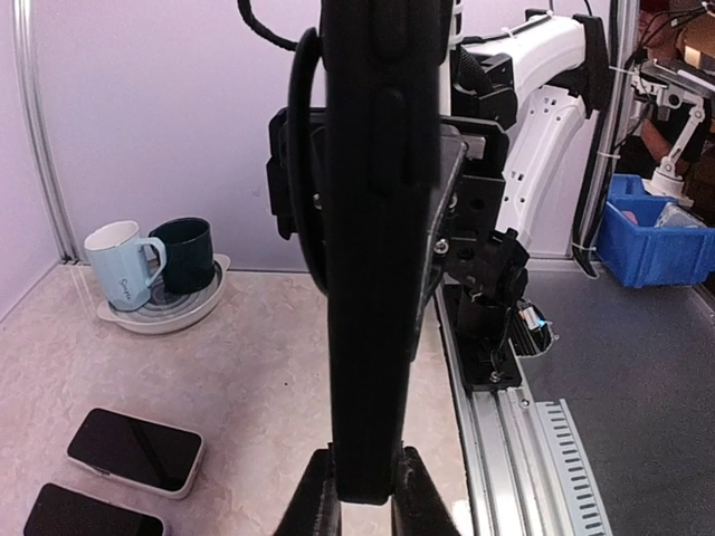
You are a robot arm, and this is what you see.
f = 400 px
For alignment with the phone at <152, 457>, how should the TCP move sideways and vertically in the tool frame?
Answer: Left 19.8 centimeters and down 21.3 centimeters.
